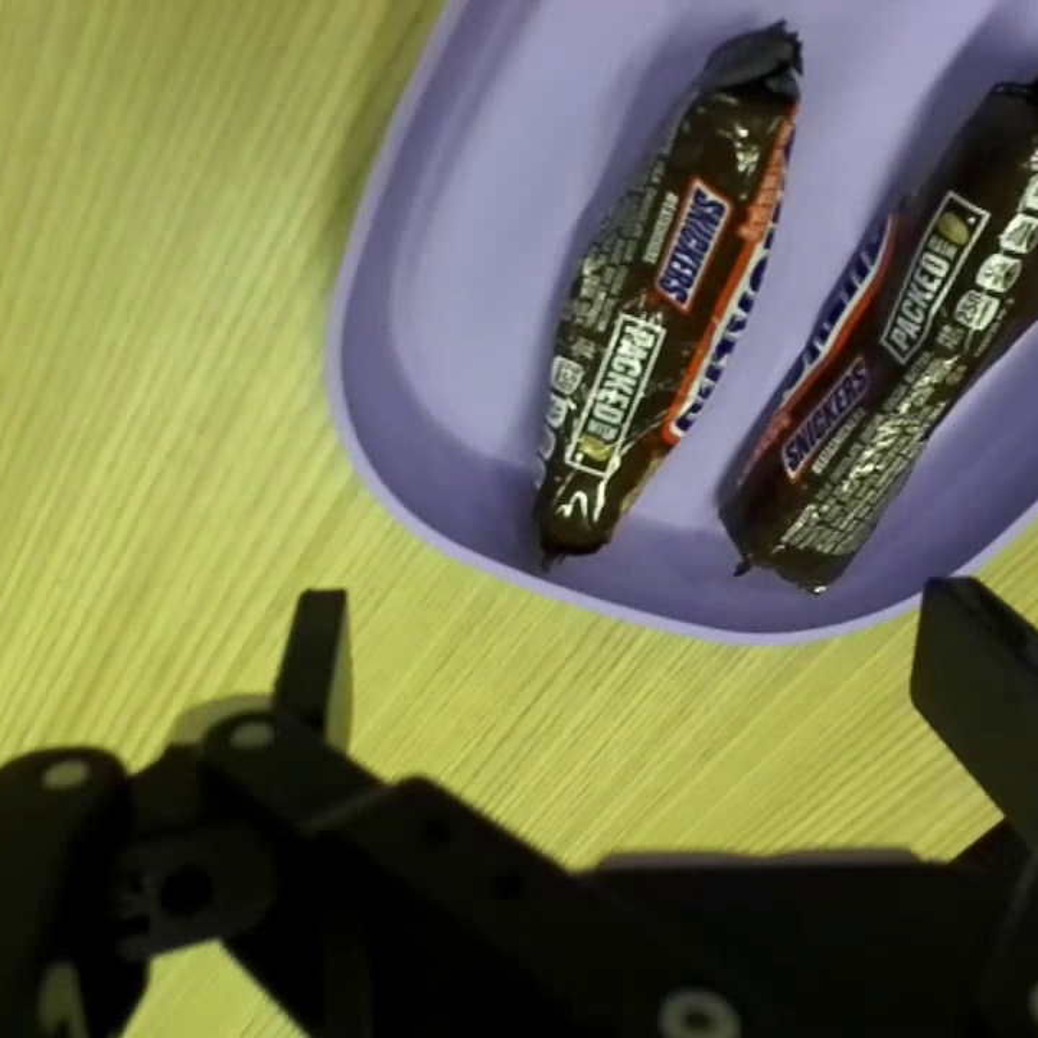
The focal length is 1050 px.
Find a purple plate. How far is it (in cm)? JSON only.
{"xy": [551, 77], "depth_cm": 22.2}
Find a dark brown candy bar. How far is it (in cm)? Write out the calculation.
Pixel: (673, 264)
Endpoints: (585, 253), (739, 334)
Span in the image = sqrt((739 - 585)^2 + (334 - 253)^2) = 174 px
Physical span ≈ 3.7 cm
Depth = focal length * physical span / span in the image = 1050 * 3.7 / 174 = 22.3 cm
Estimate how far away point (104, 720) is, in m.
0.32
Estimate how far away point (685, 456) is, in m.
0.28
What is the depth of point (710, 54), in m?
0.22
